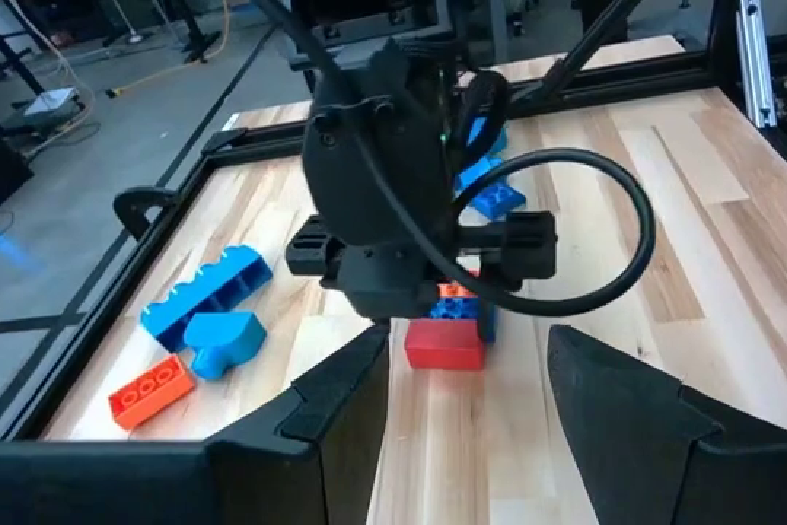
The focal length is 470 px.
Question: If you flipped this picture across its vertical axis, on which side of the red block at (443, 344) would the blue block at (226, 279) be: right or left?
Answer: right

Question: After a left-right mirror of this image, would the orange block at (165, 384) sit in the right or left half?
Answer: right

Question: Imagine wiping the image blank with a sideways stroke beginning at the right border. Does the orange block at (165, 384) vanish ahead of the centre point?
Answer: no

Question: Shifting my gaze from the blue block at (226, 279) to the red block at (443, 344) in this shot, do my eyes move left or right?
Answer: right

